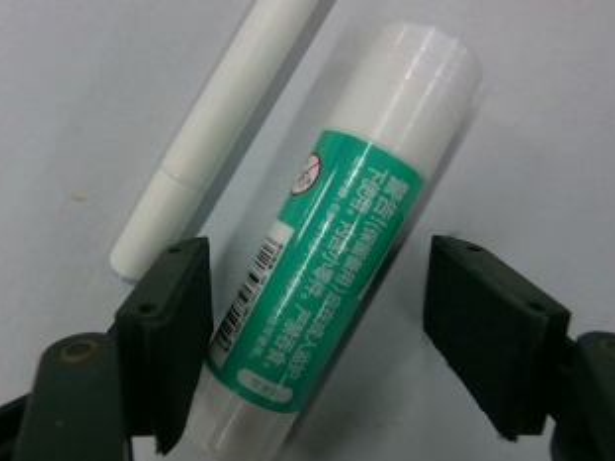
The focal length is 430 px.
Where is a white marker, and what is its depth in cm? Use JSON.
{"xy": [186, 173], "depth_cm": 10.4}
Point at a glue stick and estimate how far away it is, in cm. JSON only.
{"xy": [396, 115], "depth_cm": 8.4}
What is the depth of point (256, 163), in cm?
11.1
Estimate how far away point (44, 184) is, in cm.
11.7
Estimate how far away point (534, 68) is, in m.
0.104
